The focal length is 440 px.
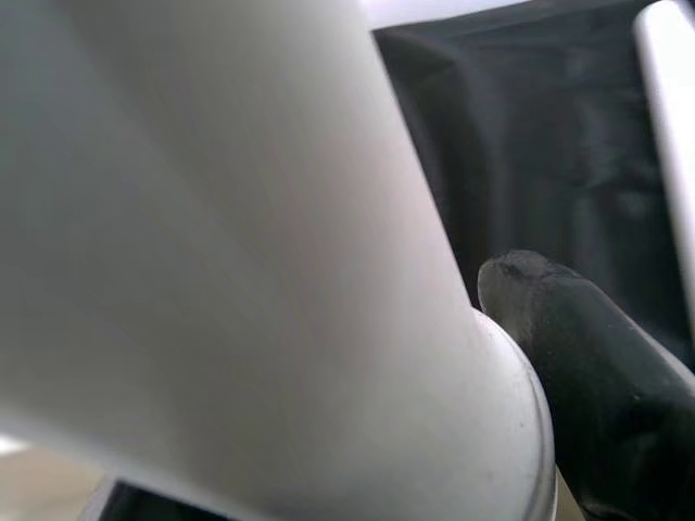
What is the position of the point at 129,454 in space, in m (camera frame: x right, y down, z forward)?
(-0.024, 0.022, 0.048)

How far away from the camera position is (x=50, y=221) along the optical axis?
3.9 centimetres

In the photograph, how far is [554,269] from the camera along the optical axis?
3.41 inches

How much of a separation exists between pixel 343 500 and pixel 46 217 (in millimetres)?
44

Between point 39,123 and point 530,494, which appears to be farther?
point 530,494

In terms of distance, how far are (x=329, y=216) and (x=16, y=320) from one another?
0.032 metres

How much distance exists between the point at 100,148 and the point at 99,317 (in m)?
0.016

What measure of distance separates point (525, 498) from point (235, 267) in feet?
0.162

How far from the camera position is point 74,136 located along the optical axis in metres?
0.037

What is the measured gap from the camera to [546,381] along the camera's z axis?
6.6cm

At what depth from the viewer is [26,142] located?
3.7 centimetres

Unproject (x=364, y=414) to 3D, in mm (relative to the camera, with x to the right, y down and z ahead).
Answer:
(2, 18, 51)

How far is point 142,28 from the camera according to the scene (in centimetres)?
3.6

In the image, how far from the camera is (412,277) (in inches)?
2.03

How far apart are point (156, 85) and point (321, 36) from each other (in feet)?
0.058

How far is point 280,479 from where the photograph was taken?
4.9 centimetres

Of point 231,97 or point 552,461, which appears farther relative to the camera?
point 552,461

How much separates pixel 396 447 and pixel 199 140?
4.1 centimetres

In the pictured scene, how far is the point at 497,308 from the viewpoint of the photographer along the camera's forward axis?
86 millimetres

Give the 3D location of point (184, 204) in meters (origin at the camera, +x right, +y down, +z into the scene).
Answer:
(-0.015, -0.005, 0.040)
